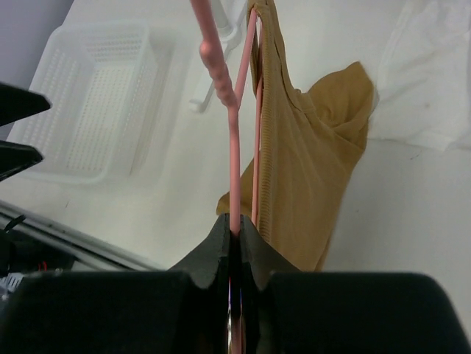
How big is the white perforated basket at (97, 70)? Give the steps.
True span ~ 34.5 cm
Edges: (59, 180), (124, 22)
Apparent span = sqrt((124 - 59)**2 + (180 - 22)**2) = 171 px
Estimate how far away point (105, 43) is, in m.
0.64
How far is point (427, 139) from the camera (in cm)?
46.1
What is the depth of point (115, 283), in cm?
3.2
